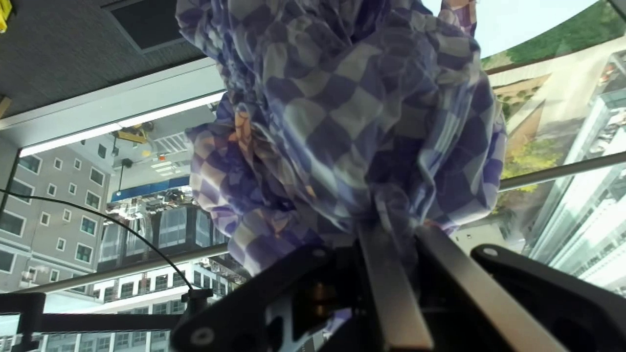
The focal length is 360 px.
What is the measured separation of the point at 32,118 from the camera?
5.953 ft

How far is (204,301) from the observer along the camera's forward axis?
0.474 m

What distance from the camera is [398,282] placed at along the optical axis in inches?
3.79

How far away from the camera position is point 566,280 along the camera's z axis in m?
0.107

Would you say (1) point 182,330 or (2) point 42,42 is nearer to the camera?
(1) point 182,330

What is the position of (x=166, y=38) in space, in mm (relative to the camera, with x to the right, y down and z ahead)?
(-656, -618, 1585)

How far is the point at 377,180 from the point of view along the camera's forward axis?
0.425 feet

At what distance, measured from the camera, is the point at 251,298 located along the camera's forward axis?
94 millimetres

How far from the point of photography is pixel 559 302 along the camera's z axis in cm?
10.2

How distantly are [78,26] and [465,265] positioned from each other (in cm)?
180.8

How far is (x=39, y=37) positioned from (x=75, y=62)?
0.520ft

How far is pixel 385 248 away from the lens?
0.370ft

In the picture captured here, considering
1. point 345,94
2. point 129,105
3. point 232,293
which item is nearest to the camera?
point 232,293

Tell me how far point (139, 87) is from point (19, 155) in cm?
84.2

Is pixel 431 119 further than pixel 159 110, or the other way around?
pixel 159 110

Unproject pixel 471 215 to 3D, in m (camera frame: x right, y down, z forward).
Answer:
(0.062, 0.015, 0.141)

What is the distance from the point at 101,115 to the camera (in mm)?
1892

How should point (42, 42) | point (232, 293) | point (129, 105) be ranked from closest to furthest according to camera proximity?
point (232, 293) < point (42, 42) < point (129, 105)

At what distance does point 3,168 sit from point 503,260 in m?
2.371

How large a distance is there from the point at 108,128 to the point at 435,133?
220.8 cm

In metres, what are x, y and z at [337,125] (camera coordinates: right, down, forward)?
(0.008, -0.018, 0.123)

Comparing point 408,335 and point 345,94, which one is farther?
point 345,94
